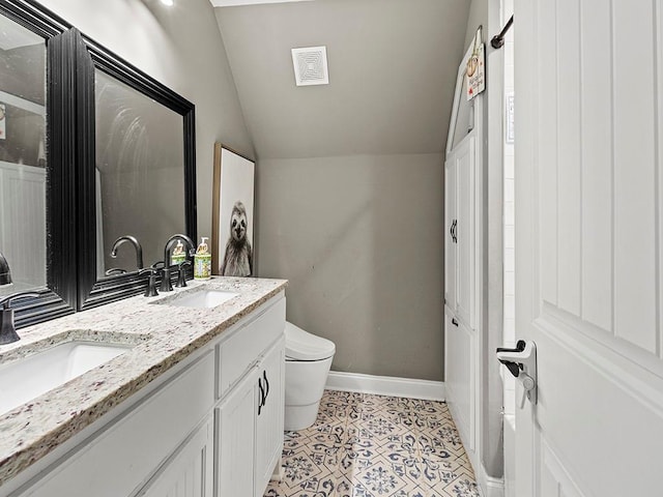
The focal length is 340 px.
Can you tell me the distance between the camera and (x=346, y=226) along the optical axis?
2688 mm

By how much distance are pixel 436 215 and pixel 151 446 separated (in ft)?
7.49

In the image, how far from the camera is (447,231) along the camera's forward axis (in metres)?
2.40

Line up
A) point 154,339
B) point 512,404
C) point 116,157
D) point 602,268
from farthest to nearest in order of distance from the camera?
point 512,404 → point 116,157 → point 154,339 → point 602,268

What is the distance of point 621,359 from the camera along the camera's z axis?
1.39ft

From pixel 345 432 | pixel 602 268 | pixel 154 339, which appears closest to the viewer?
pixel 602 268

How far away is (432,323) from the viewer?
8.49 feet

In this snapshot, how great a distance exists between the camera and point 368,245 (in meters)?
2.66

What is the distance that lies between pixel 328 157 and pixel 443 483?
222 cm

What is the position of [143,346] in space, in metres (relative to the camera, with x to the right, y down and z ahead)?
(-0.44, 0.23, 0.80)

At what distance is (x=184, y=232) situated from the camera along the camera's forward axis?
1787 millimetres

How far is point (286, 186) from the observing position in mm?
2762

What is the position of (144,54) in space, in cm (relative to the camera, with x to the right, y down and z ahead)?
(-81, -84, 147)

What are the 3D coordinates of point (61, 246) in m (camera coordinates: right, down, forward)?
(-0.85, 0.00, 1.07)

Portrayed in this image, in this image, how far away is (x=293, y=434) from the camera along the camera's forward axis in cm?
210

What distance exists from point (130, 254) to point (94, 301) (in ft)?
0.87

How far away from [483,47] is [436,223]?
1.23 meters

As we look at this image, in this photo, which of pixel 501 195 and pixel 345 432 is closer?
pixel 501 195

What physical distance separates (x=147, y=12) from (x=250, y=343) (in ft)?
4.85

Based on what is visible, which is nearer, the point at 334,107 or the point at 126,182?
the point at 126,182

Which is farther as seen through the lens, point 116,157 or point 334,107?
point 334,107

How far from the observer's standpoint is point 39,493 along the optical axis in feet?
1.56

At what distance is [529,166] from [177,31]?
178 centimetres
